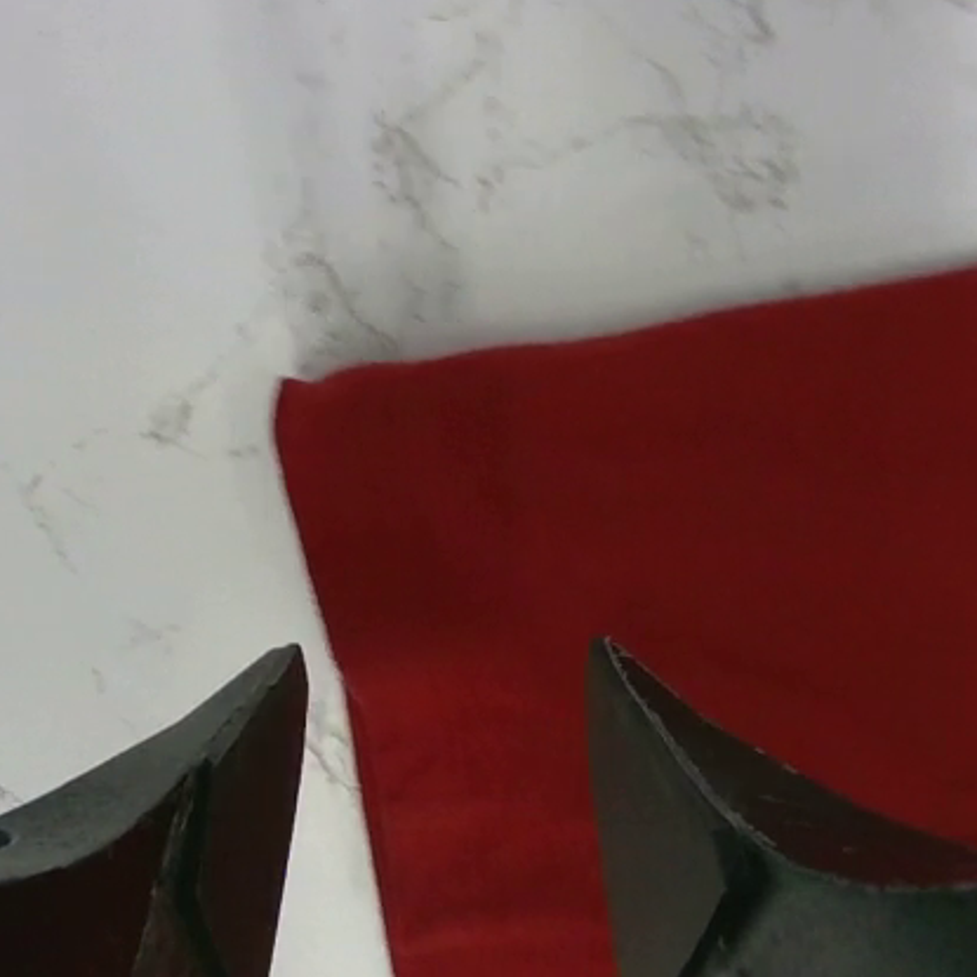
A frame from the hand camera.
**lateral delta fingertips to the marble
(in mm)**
Left 92 mm

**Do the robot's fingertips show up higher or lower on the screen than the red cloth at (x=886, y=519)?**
Lower

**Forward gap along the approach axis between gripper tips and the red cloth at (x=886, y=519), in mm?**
41 mm

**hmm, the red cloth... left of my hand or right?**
Right

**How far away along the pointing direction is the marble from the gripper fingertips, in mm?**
101 mm

